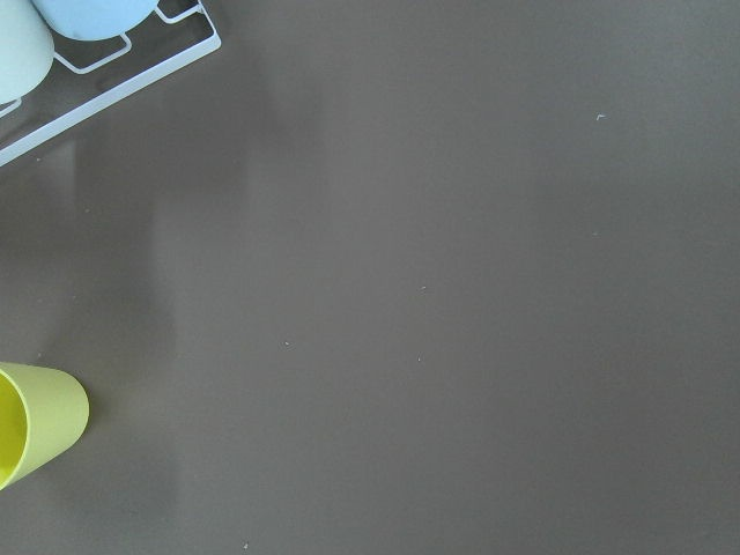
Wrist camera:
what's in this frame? A yellow cup lies on its side on a dark gray surface, with part of a white wire rack holding pale items in the top-left corner.
Given the yellow cup at column 35, row 422 and point column 570, row 261, return the one closer to the camera. The yellow cup at column 35, row 422.
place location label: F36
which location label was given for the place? F36
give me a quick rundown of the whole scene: Most of the view is a plain dark gray surface with a few tiny light specks on it. On the left edge there's a yellow cup tipped on its side, partly cut off. The top-left corner shows part of a white rack with a light blue item and a whitish one in it.
Distance from point column 430, row 474 to the yellow cup at column 35, row 422 in inches? Approximately 9.3 inches.
